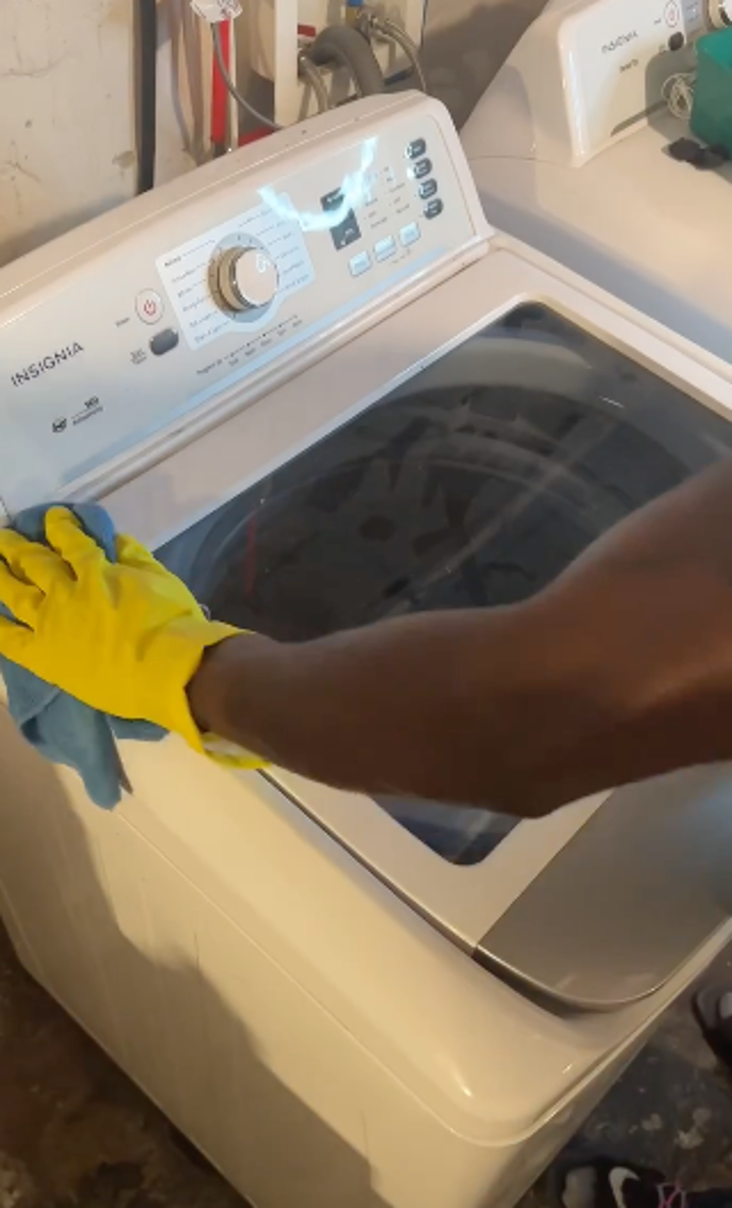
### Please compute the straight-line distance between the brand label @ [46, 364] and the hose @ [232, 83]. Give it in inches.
About 21.5 inches

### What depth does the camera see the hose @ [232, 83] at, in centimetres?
About 220.9 centimetres

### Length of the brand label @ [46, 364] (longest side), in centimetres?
About 8.0 centimetres

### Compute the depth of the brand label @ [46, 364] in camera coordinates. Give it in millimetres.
About 1863 millimetres

